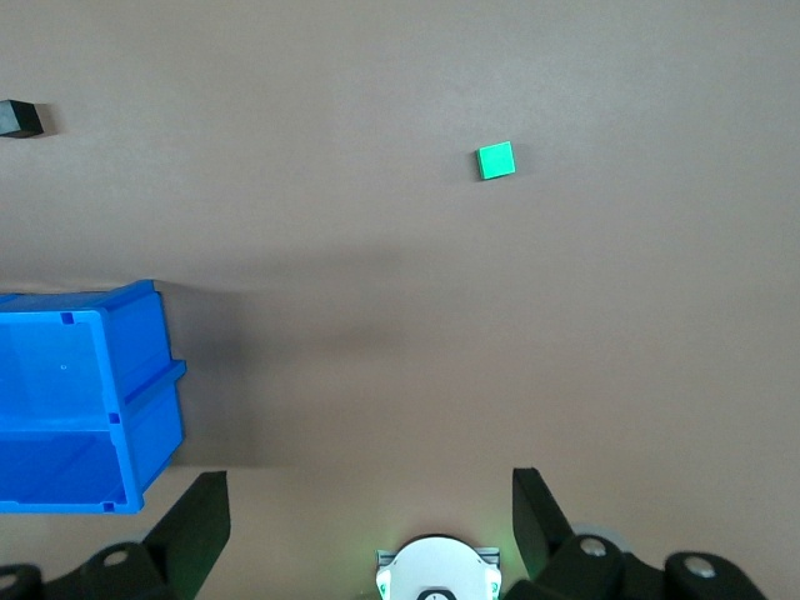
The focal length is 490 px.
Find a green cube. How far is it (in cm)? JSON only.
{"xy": [495, 159], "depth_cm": 55.0}
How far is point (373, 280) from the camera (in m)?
0.62
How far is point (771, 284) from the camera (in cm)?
59.2
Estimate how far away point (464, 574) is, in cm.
67.4
